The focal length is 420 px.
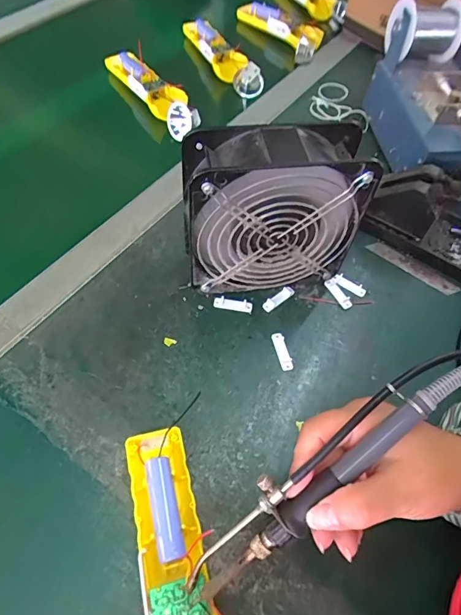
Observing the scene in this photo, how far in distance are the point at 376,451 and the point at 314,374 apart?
0.473ft

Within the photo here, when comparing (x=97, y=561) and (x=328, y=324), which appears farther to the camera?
(x=328, y=324)

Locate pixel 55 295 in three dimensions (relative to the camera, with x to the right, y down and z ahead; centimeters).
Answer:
(-16.7, -1.1, 39.8)

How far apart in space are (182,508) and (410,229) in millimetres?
357

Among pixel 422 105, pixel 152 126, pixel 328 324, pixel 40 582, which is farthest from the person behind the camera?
pixel 152 126

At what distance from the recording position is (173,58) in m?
1.085

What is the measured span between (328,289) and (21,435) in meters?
0.306

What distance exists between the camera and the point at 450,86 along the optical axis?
50.3 centimetres

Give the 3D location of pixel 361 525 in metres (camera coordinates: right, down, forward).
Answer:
(0.069, 0.114, 0.218)

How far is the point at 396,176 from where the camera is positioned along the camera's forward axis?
1.515 feet

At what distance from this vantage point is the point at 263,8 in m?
0.718

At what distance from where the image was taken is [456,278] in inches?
17.30

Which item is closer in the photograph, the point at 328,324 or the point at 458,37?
the point at 328,324

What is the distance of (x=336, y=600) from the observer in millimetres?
287

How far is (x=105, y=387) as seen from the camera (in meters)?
0.355

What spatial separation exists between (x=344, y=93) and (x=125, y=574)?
66.9cm

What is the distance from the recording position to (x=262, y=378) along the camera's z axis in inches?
14.52

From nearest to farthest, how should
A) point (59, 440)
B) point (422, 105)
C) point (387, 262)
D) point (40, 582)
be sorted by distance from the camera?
point (40, 582) → point (59, 440) → point (387, 262) → point (422, 105)

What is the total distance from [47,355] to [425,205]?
393 millimetres

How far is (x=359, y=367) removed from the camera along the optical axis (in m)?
0.381

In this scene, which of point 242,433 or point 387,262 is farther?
point 387,262

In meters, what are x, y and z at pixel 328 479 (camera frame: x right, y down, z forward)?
(0.055, 0.097, 0.234)

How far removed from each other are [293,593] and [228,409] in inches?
5.33
